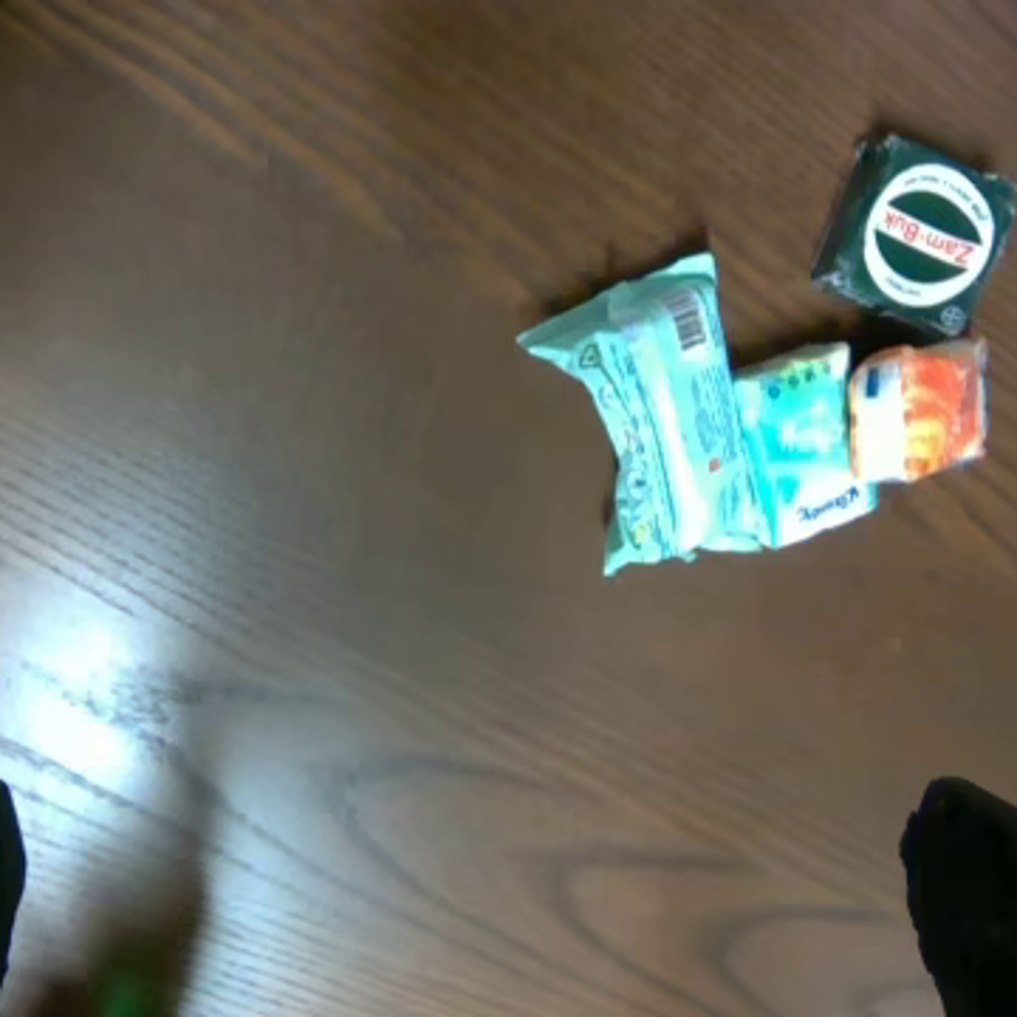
> What's the range from the camera to the teal packet at (639,340)?
[A] 58 cm
[B] 21 cm
[C] 13 cm
[D] 35 cm
[D]
> What's the snack bag at (916,385)'s width?
[A] 5 cm
[B] 23 cm
[C] 11 cm
[A]
